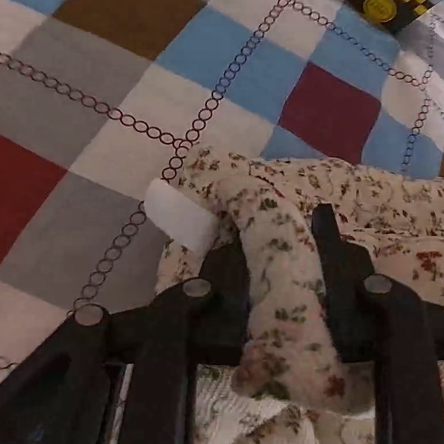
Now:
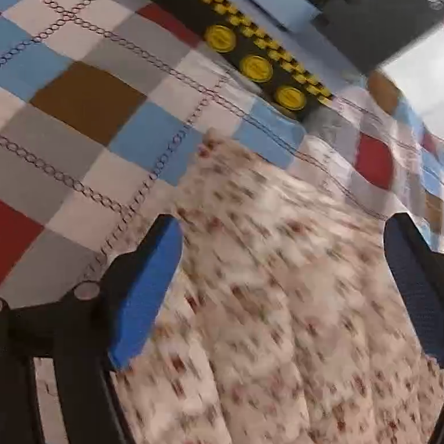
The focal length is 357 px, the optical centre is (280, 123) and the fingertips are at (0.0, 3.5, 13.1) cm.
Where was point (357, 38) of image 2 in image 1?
out of view
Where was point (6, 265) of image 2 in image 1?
[15, 226]
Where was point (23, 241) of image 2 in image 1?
[39, 193]
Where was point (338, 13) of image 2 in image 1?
out of view
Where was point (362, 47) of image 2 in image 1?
out of view
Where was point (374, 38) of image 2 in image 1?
out of view
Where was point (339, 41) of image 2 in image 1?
out of view
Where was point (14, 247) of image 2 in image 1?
[28, 202]
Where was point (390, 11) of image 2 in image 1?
out of view
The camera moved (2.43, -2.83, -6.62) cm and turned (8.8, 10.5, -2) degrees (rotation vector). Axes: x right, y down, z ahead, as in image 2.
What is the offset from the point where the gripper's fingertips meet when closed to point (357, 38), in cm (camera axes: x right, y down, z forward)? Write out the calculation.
In image 1: out of view, so can't triangulate
Depth by eye ≈ 34.3 cm
Right of the camera ≈ 7.7 cm
Down from the camera ≈ -8.5 cm
From the fingertips = (right, down, depth) − fingertips = (7.7, -8.5, 34.3) − (0.0, 3.5, 13.1) = (7.7, -12.0, 21.2) cm
If I closed now, would that point be between the fingertips? no
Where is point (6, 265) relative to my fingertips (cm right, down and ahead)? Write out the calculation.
In image 1: (15, 226)
Lens distortion: too large to triangulate
Depth by eye ≈ 16.3 cm
Right of the camera ≈ -17.4 cm
Down from the camera ≈ 8.9 cm
From the fingertips = (right, down, depth) − fingertips = (-17.4, 8.9, 16.3) − (0.0, 3.5, 13.1) = (-17.4, 5.4, 3.2) cm
If I closed now, would that point be between the fingertips? no
